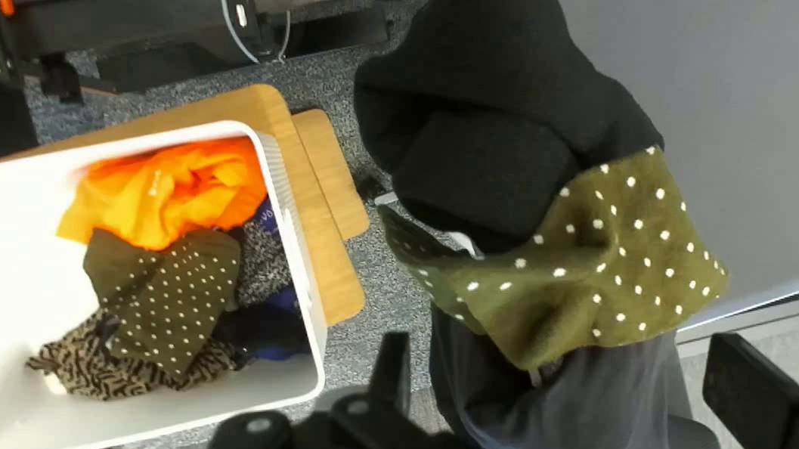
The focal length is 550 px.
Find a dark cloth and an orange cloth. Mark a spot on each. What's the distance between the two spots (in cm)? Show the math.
Dark cloth: at (492, 114), depth ≈ 21.6 cm
Orange cloth: at (179, 190), depth ≈ 60.1 cm
Gap in the image plane ≈ 31.5 cm
Depth gap = 60.1 - 21.6 = 38.5 cm
Straight-line distance = √(gap in the image plane² + depth gap²) = √(31.5² + 38.5²) = 49.7 cm
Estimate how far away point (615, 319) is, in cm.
24.5
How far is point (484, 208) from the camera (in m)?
0.222
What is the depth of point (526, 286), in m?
0.227
